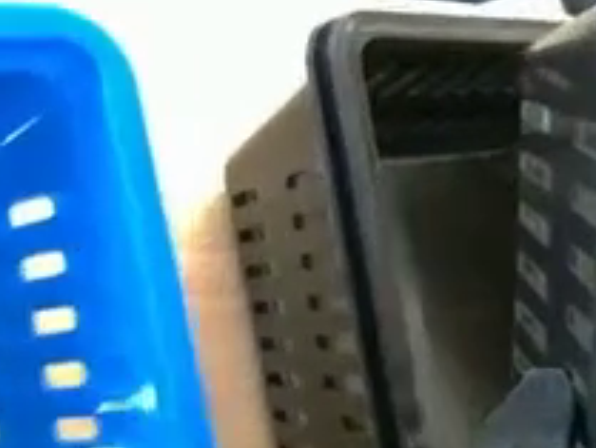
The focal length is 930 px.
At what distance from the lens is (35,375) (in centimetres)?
13.3

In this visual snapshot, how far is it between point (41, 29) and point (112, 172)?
17 millimetres

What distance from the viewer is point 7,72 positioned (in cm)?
11.3

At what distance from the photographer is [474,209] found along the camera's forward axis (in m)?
0.225

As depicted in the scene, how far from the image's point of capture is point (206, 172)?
0.624 ft

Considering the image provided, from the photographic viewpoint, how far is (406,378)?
5.64 inches

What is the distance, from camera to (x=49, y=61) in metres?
0.113

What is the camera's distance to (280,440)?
186 mm

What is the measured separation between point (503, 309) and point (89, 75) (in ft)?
0.466

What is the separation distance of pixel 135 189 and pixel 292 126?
52 mm

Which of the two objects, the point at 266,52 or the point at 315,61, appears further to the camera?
the point at 266,52

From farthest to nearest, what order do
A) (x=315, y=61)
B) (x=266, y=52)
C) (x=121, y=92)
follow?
(x=266, y=52), (x=315, y=61), (x=121, y=92)

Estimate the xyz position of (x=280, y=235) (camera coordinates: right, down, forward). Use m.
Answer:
(-0.002, 0.002, 0.172)

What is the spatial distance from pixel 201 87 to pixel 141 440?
9.2 cm

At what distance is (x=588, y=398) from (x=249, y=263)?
10.6 cm

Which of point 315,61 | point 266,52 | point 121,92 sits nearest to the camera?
point 121,92

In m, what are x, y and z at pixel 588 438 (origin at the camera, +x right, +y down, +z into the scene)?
(0.028, 0.021, 0.086)

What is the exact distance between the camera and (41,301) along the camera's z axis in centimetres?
12.9

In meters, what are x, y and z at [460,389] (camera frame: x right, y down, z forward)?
(0.039, 0.040, 0.218)

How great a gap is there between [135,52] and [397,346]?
80 mm

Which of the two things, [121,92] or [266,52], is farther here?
[266,52]

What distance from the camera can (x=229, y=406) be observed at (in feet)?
0.607
